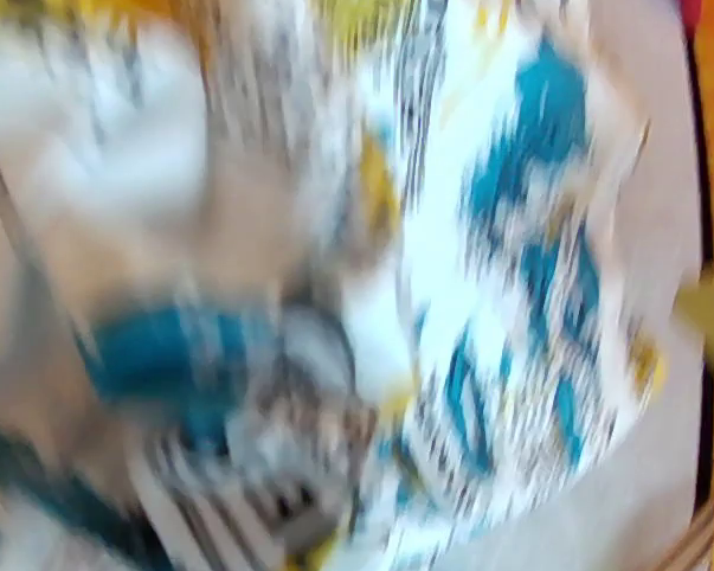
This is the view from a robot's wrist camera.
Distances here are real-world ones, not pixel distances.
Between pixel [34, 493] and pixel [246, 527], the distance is 4 cm.
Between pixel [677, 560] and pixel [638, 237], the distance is 27 cm.
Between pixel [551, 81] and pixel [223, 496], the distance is 24 cm.
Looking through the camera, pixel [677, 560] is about 57 cm away.
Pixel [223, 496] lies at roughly 11 cm from the camera.
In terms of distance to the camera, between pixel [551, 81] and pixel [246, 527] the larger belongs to pixel [551, 81].
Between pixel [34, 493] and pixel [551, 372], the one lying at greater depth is pixel [551, 372].
